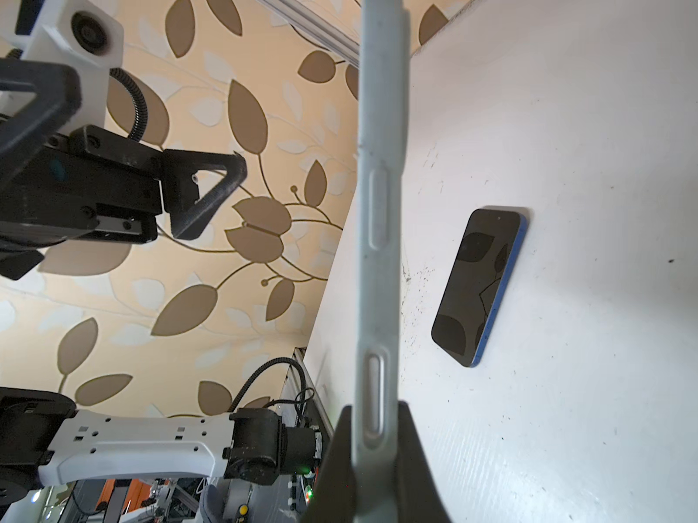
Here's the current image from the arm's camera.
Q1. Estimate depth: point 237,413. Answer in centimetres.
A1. 48.1

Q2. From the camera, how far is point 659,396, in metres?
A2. 0.153

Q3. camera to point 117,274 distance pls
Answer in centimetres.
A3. 63.5

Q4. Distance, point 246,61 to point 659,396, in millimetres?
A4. 821

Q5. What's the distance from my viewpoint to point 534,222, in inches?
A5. 9.9

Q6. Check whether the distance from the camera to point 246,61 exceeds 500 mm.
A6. yes

